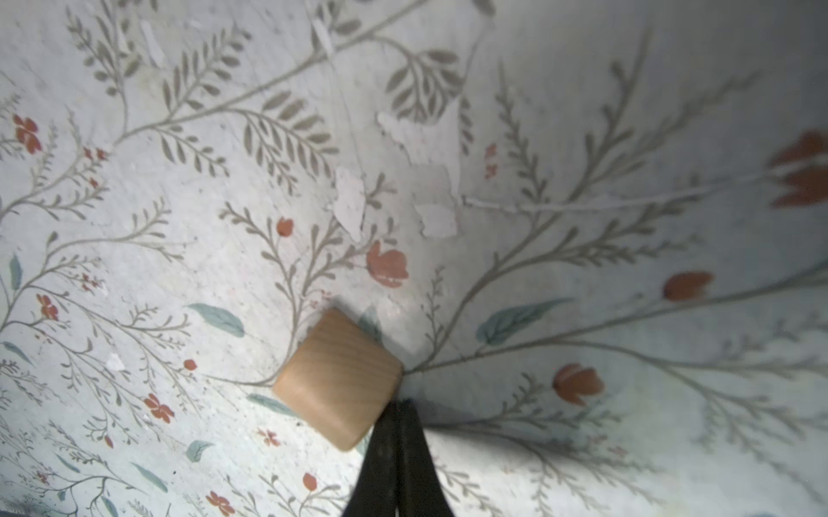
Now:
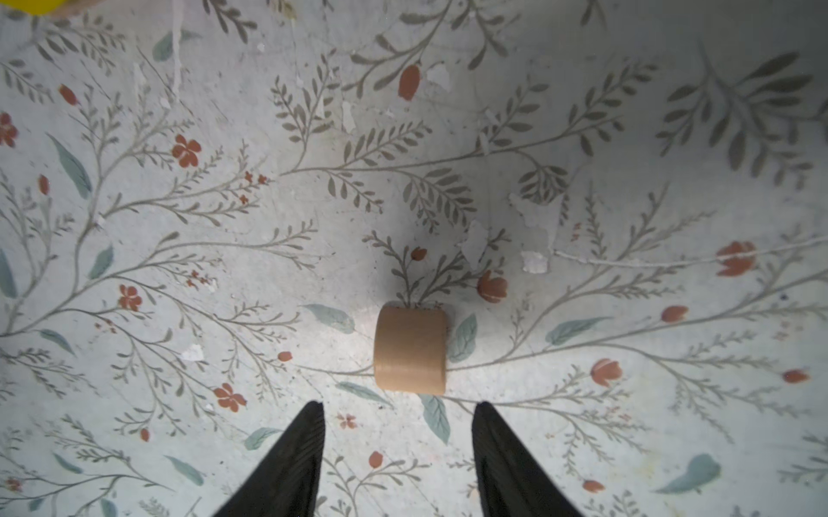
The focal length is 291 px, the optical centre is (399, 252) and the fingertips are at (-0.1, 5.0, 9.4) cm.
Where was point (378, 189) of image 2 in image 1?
[215, 143]
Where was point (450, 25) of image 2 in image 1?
out of view
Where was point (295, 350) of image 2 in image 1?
[196, 358]
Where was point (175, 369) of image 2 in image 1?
[107, 379]
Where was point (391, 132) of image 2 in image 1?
[205, 53]
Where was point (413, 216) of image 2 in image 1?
[264, 174]
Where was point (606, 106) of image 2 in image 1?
out of view
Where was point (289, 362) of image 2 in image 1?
[195, 371]
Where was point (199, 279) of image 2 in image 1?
[91, 283]
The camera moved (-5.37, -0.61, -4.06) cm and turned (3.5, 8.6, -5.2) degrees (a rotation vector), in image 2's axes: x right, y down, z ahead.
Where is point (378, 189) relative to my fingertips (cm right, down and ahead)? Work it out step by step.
Match in image 1: (215, 143)
Lens distortion: small
Corrected for the turn = (215, 143) rotated by (-3.5, -8.6, 5.2) degrees = (164, 132)
Shift in x = 164 − 378 = -214 px
Pixels from centre = 164 − 399 = -235 px
Depth = (focal length × move right − pixels from centre × move ahead) / shift = (291 × (-5.37) − (-235) × (-4.06)) / (-214) = (-1562.67 − 954.1) / (-214) = -2516.77 / (-214) = 11.8 cm
Right of the camera = (x − centre x) × depth / focal length = (378 − 399) × 11.8 / 291 = -0.9 cm
Down from the camera = (y − centre y) × depth / focal length = (189 − 252) × 11.8 / 291 = -2.6 cm
Offset = (right, down, depth) − fingertips = (-0.9, -2.6, 11.8) − (-0.1, 5.0, 9.4) = (-0.8, -7.6, 2.4) cm
Between the fingers? no
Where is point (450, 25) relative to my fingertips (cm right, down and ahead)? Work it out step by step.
Match in image 1: out of view, so can't triangulate
Depth by eye ≈ 9.8 cm
Right of the camera ≈ 1.7 cm
Down from the camera ≈ -7.2 cm
Offset = (right, down, depth) − fingertips = (1.7, -7.2, 9.8) − (-0.1, 5.0, 9.4) = (1.8, -12.2, 0.4) cm
Between the fingers? no
